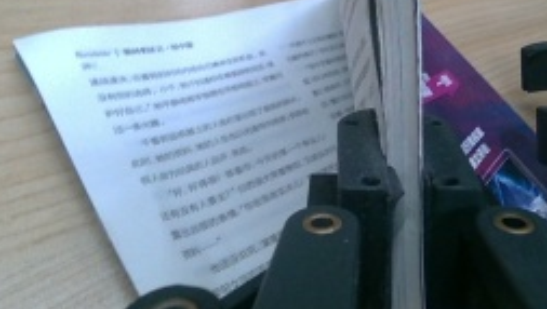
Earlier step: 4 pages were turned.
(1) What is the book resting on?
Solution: It is resting on a light wood-grain tabletop.
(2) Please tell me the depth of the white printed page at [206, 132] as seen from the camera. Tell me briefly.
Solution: 17.0 centimetres from the camera.
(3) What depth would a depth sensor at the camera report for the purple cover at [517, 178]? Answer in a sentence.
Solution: It's roughly 19.2 centimetres from the lens.
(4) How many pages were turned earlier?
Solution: 4 pages
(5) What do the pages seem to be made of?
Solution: Paper
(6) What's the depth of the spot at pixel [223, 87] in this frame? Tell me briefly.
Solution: Roughly 18.4 centimetres from the viewpoint.
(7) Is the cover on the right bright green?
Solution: No, it's purple.
